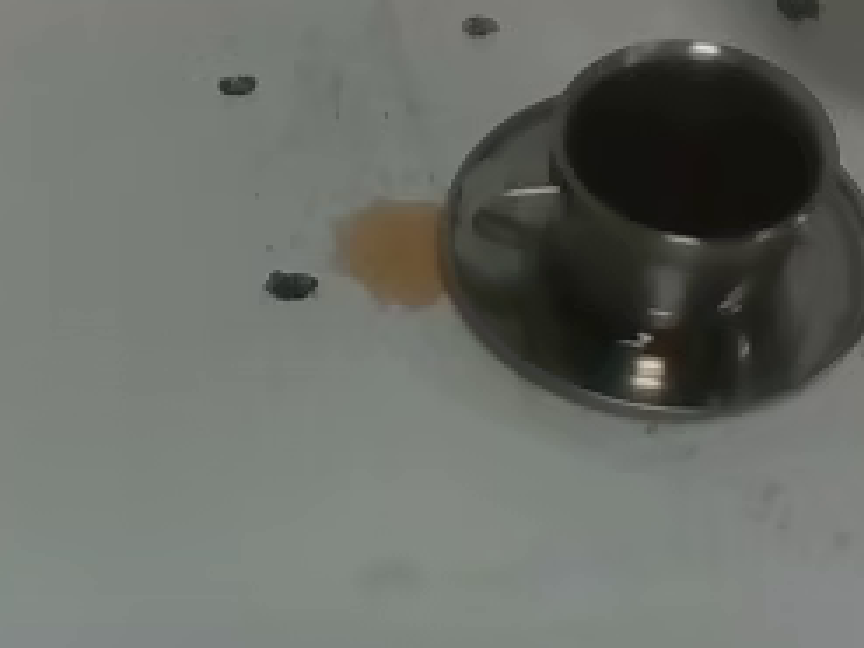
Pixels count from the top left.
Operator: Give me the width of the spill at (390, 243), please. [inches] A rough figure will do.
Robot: 1
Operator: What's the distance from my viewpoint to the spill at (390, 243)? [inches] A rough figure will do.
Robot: 18
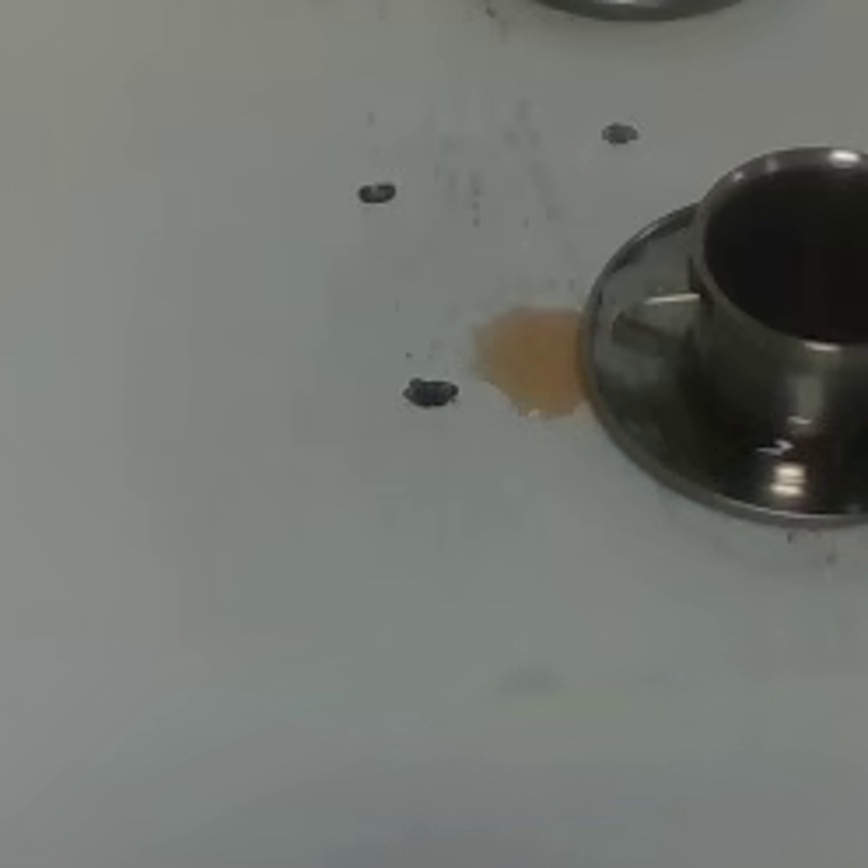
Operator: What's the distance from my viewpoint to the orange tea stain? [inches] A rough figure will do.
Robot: 18
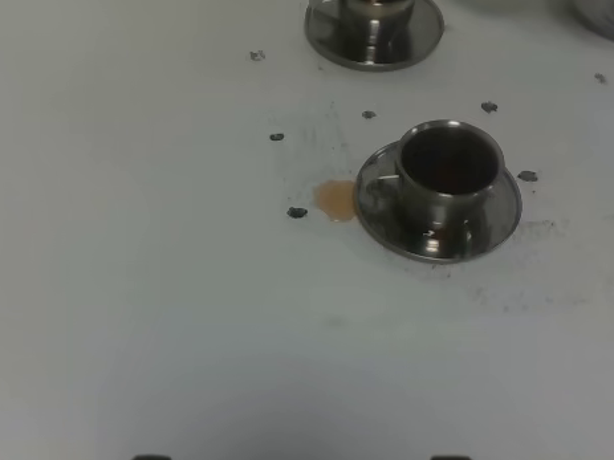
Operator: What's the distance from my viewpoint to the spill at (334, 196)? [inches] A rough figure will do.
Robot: 18
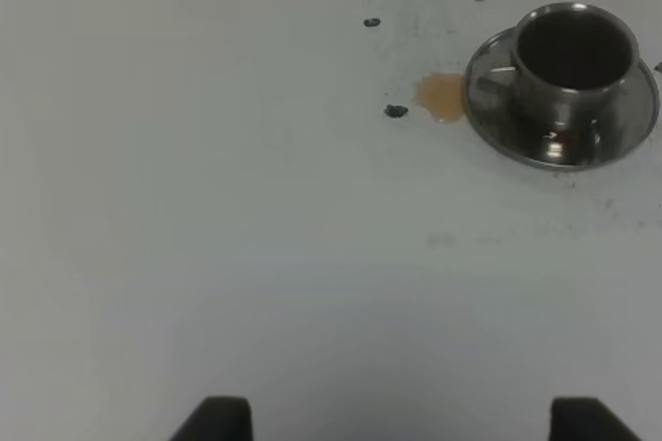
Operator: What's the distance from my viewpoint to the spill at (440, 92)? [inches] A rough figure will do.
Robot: 18
